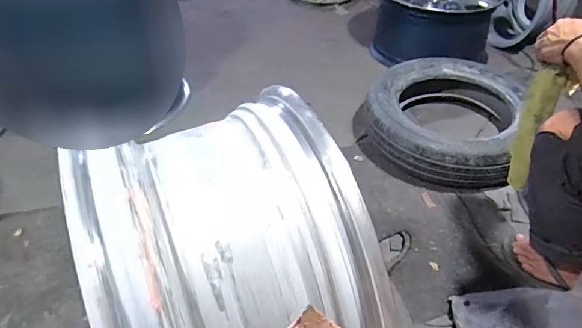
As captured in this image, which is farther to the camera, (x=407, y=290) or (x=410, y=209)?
(x=410, y=209)

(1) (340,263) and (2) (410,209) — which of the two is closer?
(1) (340,263)

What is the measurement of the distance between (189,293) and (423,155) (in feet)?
2.752

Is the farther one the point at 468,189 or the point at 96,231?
the point at 468,189

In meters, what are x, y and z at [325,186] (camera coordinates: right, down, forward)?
(0.036, 0.022, 0.434)

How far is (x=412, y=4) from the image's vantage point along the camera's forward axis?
1.480m

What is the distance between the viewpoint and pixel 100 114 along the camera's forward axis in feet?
5.264

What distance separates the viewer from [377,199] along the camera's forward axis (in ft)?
3.584

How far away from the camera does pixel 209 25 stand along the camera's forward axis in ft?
6.567

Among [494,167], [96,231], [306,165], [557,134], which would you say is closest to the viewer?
[96,231]

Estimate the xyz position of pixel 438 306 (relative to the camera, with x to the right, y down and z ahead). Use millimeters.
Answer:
(311, 302, 877)

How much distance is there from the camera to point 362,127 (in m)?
1.358

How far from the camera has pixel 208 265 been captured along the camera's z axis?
40.3 centimetres

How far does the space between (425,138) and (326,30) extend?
0.990 m

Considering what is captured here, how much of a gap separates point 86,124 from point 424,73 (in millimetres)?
1144

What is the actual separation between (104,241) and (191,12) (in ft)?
6.285

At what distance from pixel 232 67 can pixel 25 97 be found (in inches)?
25.15

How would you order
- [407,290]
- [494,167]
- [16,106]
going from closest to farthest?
[407,290] → [494,167] → [16,106]

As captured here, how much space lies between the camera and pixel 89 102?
1558 millimetres

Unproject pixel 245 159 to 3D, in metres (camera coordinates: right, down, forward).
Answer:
(-0.044, -0.004, 0.463)

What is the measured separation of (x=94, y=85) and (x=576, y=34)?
1397 millimetres

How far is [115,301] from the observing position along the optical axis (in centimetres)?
36.3

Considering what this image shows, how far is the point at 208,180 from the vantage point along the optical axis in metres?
0.448
